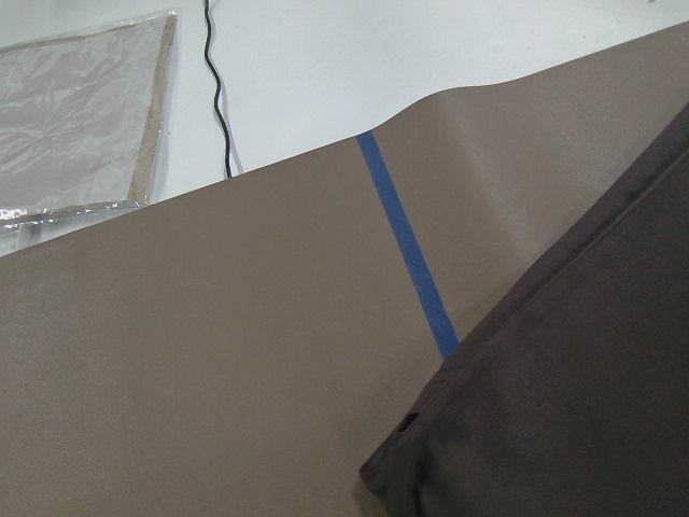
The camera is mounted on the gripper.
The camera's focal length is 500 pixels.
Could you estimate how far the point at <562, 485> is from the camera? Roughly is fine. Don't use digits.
Twenty centimetres

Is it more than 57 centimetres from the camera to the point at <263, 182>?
No

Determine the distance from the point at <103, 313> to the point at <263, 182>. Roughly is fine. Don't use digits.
Twelve centimetres

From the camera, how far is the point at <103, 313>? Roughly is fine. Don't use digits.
Twenty-nine centimetres

